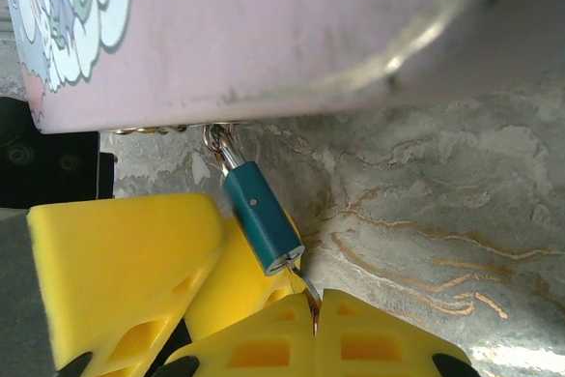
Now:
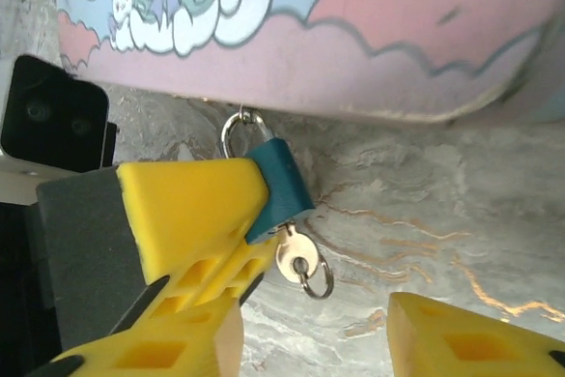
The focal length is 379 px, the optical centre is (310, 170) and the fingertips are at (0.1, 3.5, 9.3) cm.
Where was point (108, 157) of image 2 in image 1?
[105, 188]
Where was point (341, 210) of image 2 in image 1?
[375, 221]
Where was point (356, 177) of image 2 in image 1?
[391, 179]
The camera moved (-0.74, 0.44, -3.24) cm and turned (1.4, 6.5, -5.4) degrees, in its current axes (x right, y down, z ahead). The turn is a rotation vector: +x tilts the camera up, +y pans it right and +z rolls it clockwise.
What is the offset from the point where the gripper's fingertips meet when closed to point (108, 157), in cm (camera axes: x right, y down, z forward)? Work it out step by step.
Match in image 1: (105, 188)
Lens distortion: small
With the camera's turn undone = (105, 188) rotated by (-1.4, -6.5, 5.4) degrees = (44, 176)
Parallax in x = 44 - 108 = -64 px
Pixels from centre = 44 - 310 = -266 px
Depth = (focal length * move right - pixels from centre * move ahead) / parallax = (379 * (-0.74) - (-266) * (-3.24)) / (-64) = (-280.46 - 861.84) / (-64) = -1142.3 / (-64) = 17.8 cm
Right of the camera = (x - centre x) * depth / focal length = (108 - 310) * 17.8 / 379 = -9.5 cm
Down from the camera = (y - centre y) * depth / focal length = (157 - 170) * 17.8 / 379 = -0.6 cm
From the fingertips = (right, down, depth) - fingertips = (-9.5, -0.6, 17.8) - (0.1, 3.5, 9.3) = (-9.6, -4.1, 8.5) cm
Between the fingers? no
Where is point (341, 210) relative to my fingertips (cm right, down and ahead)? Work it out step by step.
Match in image 1: (375, 221)
Lens distortion: small
With the camera's turn undone = (375, 221) rotated by (-1.4, -6.5, 5.4) degrees = (326, 234)
Parallax in y = 234 - 210 = 24 px
Pixels from centre = 234 - 170 = 64 px
Depth = (focal length * move down - pixels from centre * move ahead) / parallax = (379 * 0.44 - 64 * (-3.24)) / 24 = (166.76 - (-207.36)) / 24 = 374.12 / 24 = 15.6 cm
Right of the camera = (x - centre x) * depth / focal length = (341 - 310) * 15.6 / 379 = 1.3 cm
Down from the camera = (y - centre y) * depth / focal length = (210 - 170) * 15.6 / 379 = 1.6 cm
From the fingertips = (right, down, depth) - fingertips = (1.3, 1.6, 15.6) - (0.1, 3.5, 9.3) = (1.2, -1.9, 6.3) cm
Between the fingers? no
